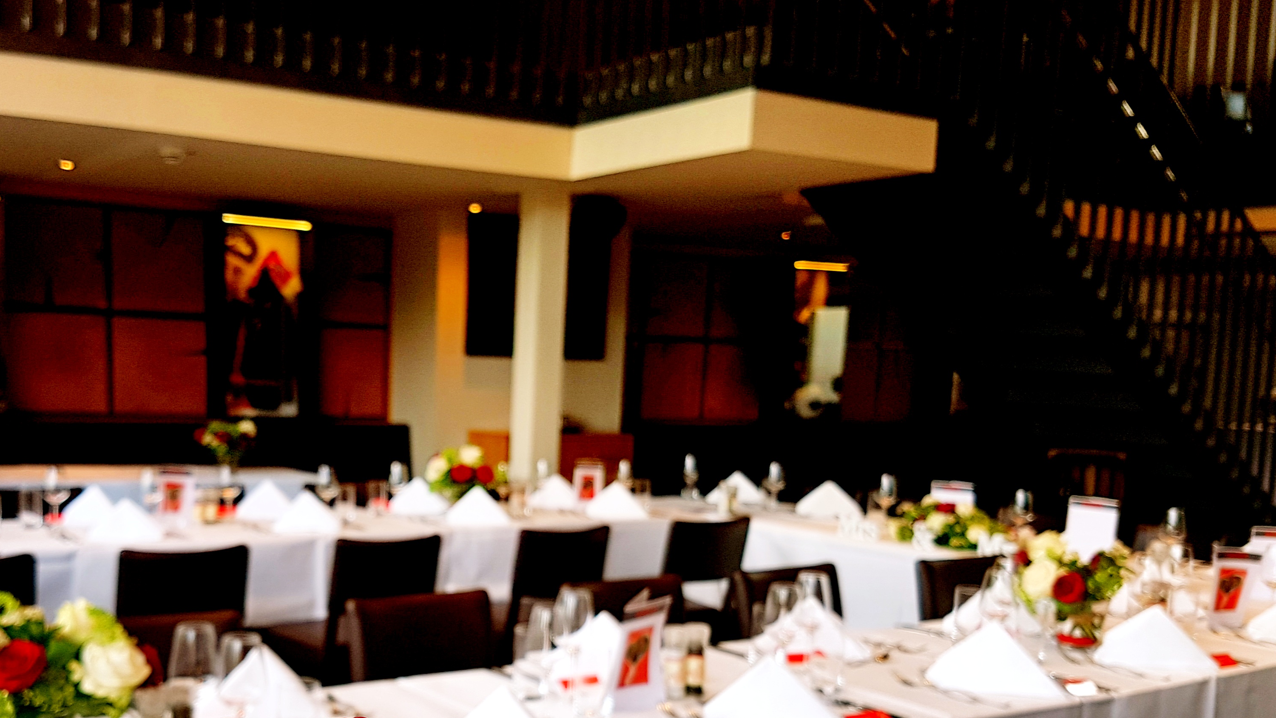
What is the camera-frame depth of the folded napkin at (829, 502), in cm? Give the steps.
Opposite edges: (795, 508), (862, 510)
Actual size across the view ~ 31.0 cm
Size in pixels = sqrt((862 - 795)**2 + (510 - 508)**2) = 67 px
Focal length ~ 1290 px
Depth = focal length * actual size / size in pixels = 1290 * 31.0 / 67 = 596.9 cm
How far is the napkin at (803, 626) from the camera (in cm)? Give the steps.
Opposite edges: (750, 651), (871, 654)
Actual size across the view ~ 30.1 cm
Size in pixels = sqrt((871 - 750)**2 + (654 - 651)**2) = 121 px
Depth = focal length * actual size / size in pixels = 1290 * 30.1 / 121 = 320.9 cm
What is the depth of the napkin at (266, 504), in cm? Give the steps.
Opposite edges: (238, 520), (275, 484)
Actual size across the view ~ 21.7 cm
Size in pixels = sqrt((275 - 238)**2 + (520 - 484)**2) = 52 px
Depth = focal length * actual size / size in pixels = 1290 * 21.7 / 52 = 538.3 cm
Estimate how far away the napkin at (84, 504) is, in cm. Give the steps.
Opposite edges: (65, 528), (103, 490)
Actual size across the view ~ 21.0 cm
Size in pixels = sqrt((103 - 65)**2 + (528 - 490)**2) = 54 px
Depth = focal length * actual size / size in pixels = 1290 * 21.0 / 54 = 501.7 cm
